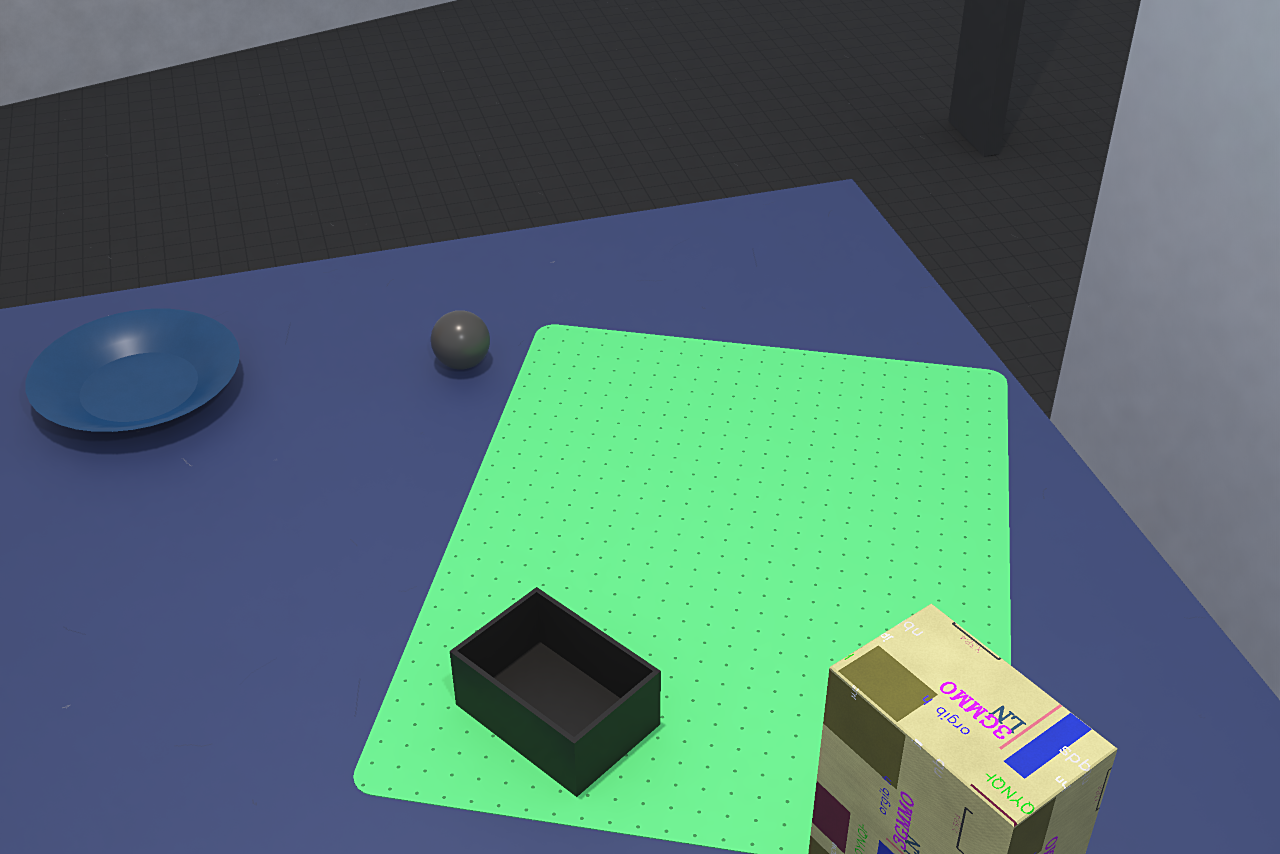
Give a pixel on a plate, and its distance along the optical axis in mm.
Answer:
(132, 370), 1079 mm

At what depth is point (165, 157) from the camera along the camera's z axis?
8.800ft

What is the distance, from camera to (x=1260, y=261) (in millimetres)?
1198

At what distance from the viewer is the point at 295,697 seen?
84.2cm

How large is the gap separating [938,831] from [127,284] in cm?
201.4

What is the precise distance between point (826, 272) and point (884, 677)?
60.1cm

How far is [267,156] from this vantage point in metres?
2.684

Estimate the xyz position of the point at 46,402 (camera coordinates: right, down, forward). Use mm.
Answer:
(-410, -17, 1029)

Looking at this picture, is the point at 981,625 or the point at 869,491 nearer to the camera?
the point at 981,625

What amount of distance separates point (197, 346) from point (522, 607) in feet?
1.293

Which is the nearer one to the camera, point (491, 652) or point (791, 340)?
point (491, 652)

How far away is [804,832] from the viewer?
2.525ft

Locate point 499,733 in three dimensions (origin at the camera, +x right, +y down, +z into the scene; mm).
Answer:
(-77, 168, 816)

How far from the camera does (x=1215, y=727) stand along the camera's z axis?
824 millimetres

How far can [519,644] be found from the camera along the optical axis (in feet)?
2.805

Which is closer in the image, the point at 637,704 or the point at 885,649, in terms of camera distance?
the point at 885,649

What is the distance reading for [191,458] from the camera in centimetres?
100.7

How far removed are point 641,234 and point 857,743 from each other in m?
0.665

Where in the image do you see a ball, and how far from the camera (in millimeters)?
[460, 339], 1056 millimeters
